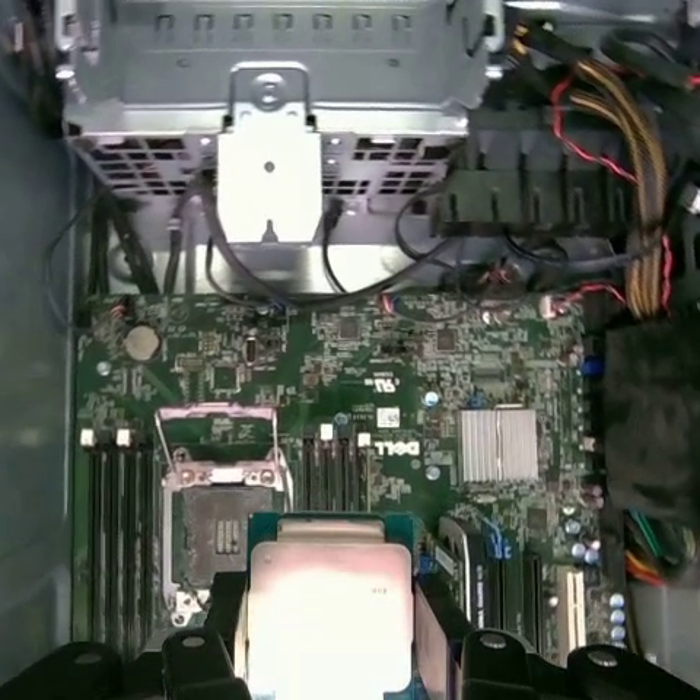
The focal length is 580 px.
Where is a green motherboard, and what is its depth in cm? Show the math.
Position in the image: (369, 407)
Endpoints: (75, 473), (587, 478)
Size in pixels = √((587 - 75)² + (478 - 473)²) = 512 px
Actual size ≈ 30.2 cm
Depth = focal length × actual size / size in pixels = 580 × 30.2 / 512 = 34.2 cm
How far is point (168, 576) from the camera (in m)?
0.334
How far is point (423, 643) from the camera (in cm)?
13.6
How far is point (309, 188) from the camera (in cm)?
27.0
